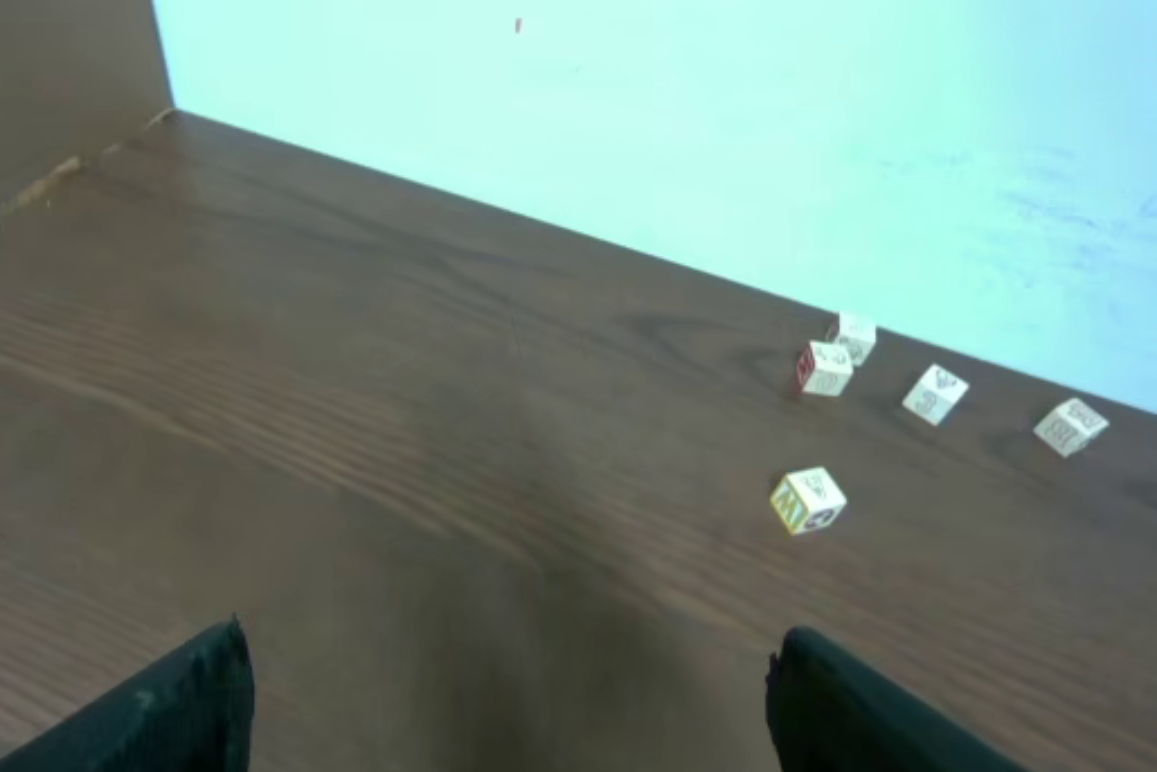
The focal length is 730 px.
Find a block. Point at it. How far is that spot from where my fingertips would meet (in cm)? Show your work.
Where the fingertips would meet: pixel (507, 665), depth ≈ 9.5 cm
Block: pixel (806, 498), depth ≈ 47.1 cm
Ahead = object depth - fingertip depth = 47.1 - 9.5 = 37.6 cm
Right of the fingertips ≈ 18.9 cm
Down from the fingertips ≈ 2.5 cm
Distance = √(ahead² + right² + down²) = √(37.6² + 18.9² + 2.5²) = 42.2 cm
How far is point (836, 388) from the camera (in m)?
0.574
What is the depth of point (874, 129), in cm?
54.2
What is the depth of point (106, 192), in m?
0.652
